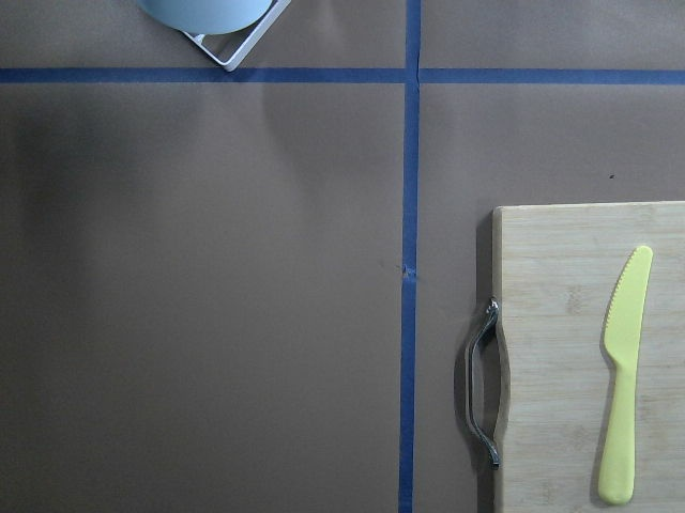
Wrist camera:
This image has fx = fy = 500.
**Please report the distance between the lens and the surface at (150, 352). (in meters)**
Its depth is about 0.348 m.

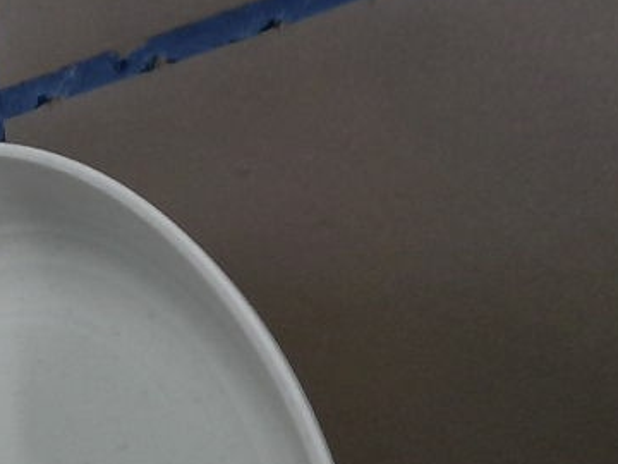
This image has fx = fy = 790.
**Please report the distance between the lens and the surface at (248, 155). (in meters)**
Its depth is about 0.221 m.

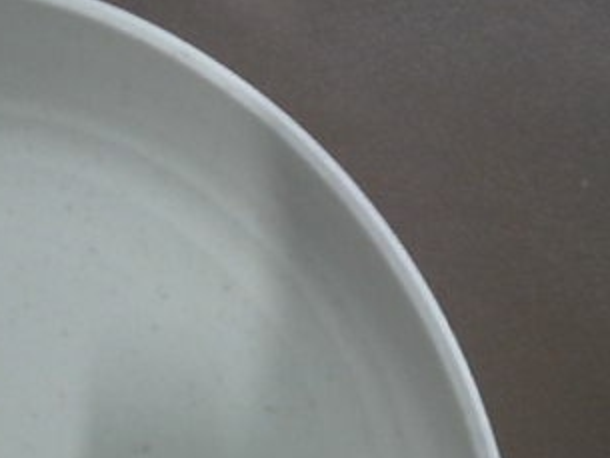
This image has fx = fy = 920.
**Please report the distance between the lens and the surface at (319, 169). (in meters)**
Its depth is about 0.148 m.

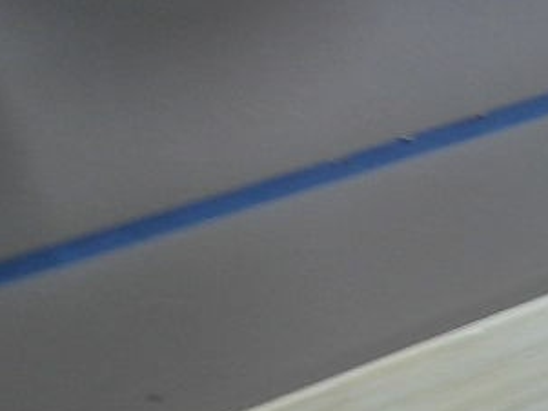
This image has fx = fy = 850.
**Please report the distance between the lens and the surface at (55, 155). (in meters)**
Its depth is about 0.313 m.

